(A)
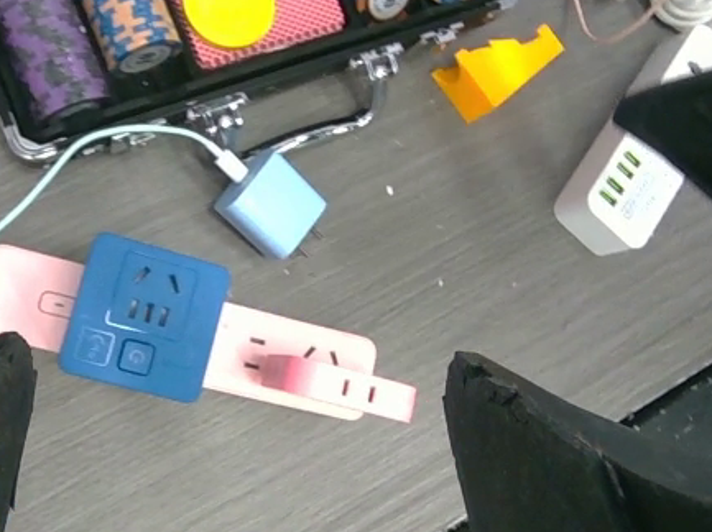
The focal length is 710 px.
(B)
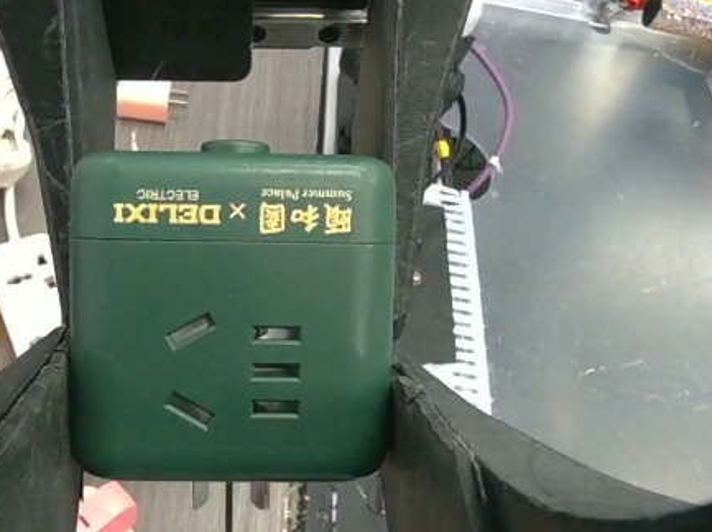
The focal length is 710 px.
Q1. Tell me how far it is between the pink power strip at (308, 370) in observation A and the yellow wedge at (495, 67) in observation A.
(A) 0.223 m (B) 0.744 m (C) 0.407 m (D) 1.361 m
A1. A

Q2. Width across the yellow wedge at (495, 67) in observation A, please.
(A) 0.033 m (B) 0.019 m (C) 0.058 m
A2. A

